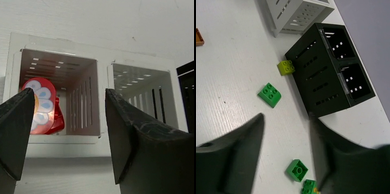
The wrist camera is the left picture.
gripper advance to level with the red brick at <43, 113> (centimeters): 2.4
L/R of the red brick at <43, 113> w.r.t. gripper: left
